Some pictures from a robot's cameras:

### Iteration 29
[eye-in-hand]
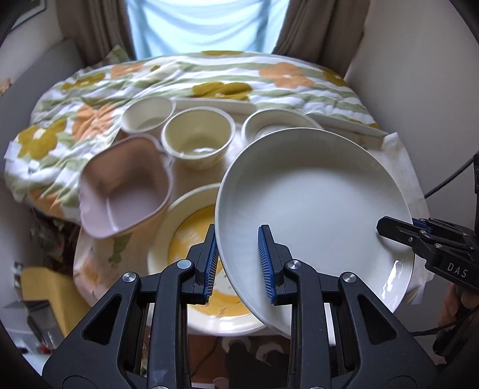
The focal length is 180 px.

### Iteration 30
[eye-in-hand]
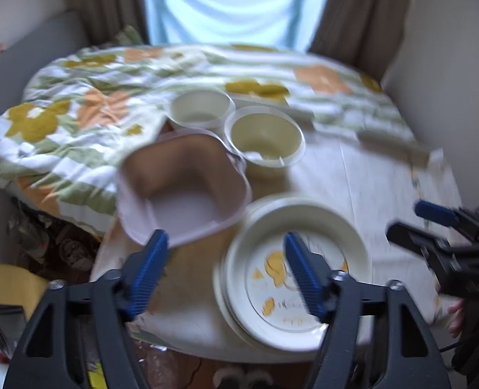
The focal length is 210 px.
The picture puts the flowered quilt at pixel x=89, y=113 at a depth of 60.9 centimetres.
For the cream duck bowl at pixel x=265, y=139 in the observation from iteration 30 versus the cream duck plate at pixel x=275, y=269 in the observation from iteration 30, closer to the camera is the cream duck plate.
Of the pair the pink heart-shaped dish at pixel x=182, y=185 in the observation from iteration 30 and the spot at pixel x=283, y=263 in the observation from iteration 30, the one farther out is the pink heart-shaped dish at pixel x=182, y=185 in the observation from iteration 30.
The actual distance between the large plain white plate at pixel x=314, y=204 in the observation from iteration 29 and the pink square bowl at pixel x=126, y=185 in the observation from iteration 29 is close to 28.4 centimetres.
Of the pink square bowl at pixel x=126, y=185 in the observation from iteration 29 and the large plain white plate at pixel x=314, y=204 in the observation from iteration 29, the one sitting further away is the pink square bowl.
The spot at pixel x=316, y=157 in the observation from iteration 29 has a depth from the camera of 16.6 centimetres.
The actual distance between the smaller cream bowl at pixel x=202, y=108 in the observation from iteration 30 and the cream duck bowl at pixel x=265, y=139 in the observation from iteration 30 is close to 13.0 centimetres.
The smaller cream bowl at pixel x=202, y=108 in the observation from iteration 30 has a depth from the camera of 35.6 centimetres.
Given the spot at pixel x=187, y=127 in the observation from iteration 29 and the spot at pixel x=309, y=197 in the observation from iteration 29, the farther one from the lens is the spot at pixel x=187, y=127 in the observation from iteration 29.
